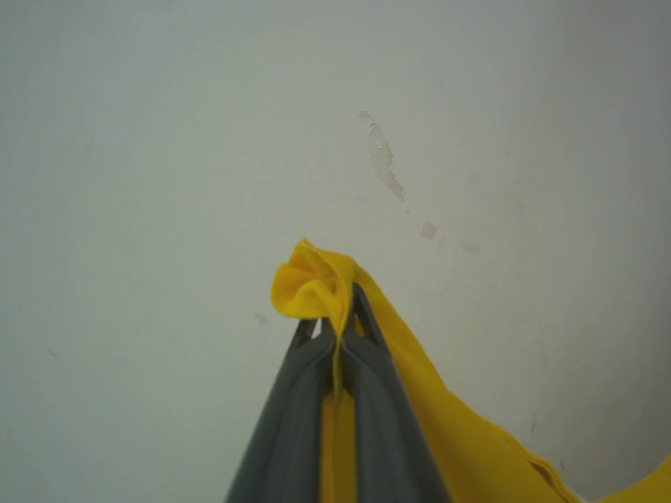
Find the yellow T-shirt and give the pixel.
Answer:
(316, 283)

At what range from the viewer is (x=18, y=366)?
33.3 centimetres

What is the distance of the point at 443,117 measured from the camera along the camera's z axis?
316mm

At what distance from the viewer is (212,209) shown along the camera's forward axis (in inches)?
12.55

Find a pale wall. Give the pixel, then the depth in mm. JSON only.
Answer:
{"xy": [114, 174], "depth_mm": 313}

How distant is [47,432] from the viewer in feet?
1.162

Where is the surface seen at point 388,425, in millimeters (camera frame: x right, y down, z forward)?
(9, 31, 61)

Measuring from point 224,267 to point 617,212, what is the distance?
38.6 cm

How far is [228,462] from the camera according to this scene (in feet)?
1.213

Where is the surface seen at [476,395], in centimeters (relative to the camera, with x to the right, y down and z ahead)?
(14.8, 15.1, 36.0)

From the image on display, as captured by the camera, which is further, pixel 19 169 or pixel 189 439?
pixel 189 439

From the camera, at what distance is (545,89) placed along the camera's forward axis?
303 millimetres

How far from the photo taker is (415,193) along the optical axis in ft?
1.075

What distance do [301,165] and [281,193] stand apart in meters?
0.031

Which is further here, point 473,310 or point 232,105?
point 473,310

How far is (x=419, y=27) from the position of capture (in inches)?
11.72

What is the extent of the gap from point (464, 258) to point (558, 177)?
0.384 ft

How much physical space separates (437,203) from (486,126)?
8.3 cm
